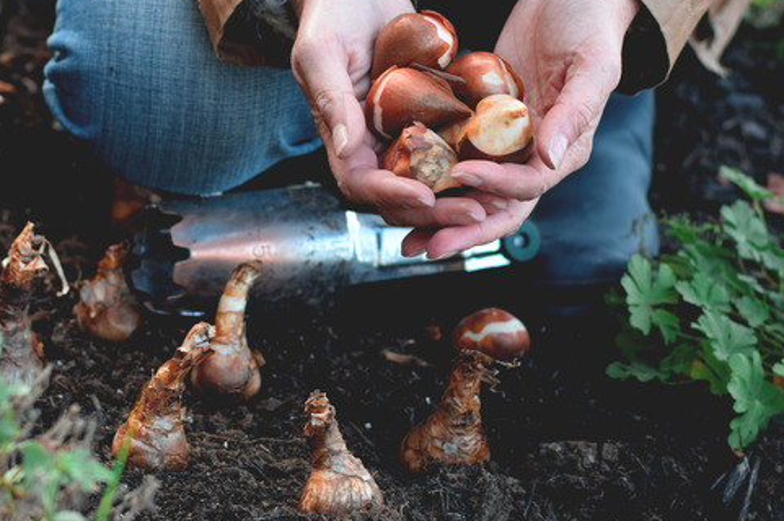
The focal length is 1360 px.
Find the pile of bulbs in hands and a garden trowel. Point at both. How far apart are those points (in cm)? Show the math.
Pile of bulbs in hands: at (442, 101), depth ≈ 73.0 cm
Garden trowel: at (284, 249), depth ≈ 86.7 cm
Difference in the image plane ≈ 11.5 cm
Depth difference = 86.7 - 73.0 = 13.7 cm
Total distance = √(difference in the image plane² + depth difference²) = √(11.5² + 13.7²) = 17.9 cm
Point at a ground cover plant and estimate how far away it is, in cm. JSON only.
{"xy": [752, 315], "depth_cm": 82.1}
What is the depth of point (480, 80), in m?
0.749
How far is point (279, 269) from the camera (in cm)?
86.4
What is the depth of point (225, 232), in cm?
86.5
